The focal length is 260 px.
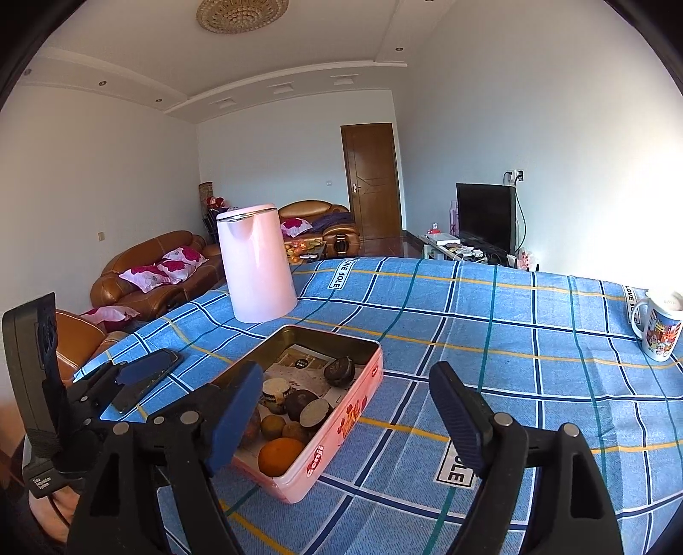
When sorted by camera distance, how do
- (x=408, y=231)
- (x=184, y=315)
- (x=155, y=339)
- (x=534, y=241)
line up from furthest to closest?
(x=408, y=231) > (x=534, y=241) > (x=184, y=315) > (x=155, y=339)

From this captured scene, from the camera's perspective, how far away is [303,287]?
58.7 cm

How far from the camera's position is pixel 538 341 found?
0.31 meters

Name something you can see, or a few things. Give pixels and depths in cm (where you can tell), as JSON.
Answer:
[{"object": "pink tin", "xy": [342, 421], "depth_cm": 22.0}, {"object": "tall pink kettle", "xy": [256, 265], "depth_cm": 45.3}, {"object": "black phone", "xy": [145, 378]}, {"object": "printed mug", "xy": [660, 329]}]

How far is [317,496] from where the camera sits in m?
0.17

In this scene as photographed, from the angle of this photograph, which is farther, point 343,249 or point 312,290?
point 343,249

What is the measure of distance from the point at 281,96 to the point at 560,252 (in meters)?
4.41

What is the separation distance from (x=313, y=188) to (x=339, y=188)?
42.8 cm

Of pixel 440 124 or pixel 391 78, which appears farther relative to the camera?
pixel 391 78

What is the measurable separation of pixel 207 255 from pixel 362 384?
11.027ft

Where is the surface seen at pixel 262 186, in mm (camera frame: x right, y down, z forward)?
(-1380, -1807, 4002)

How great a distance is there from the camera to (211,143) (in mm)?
3620

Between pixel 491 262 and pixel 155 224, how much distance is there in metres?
3.85

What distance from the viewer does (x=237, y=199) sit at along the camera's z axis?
403.9 cm

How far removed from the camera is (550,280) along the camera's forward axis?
1.209ft

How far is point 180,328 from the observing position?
17.54 inches

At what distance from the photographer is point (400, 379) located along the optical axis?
29.9 centimetres

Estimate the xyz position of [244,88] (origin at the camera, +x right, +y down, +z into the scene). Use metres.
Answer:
(-1.460, -3.009, 2.737)
